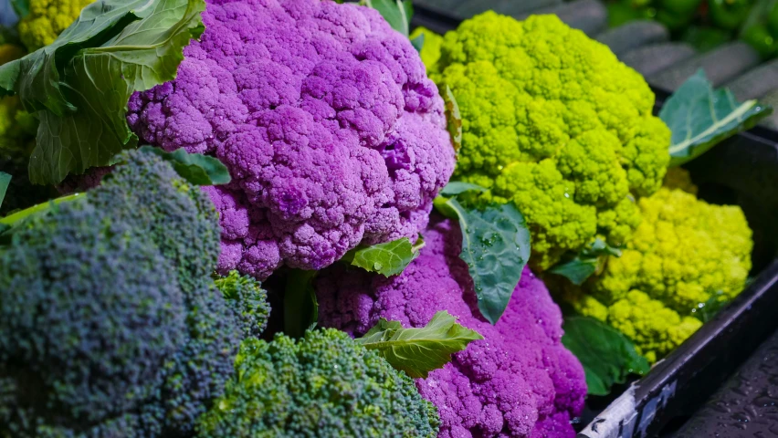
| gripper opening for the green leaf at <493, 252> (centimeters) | 4.1 |
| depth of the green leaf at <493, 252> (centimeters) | 47.5 |
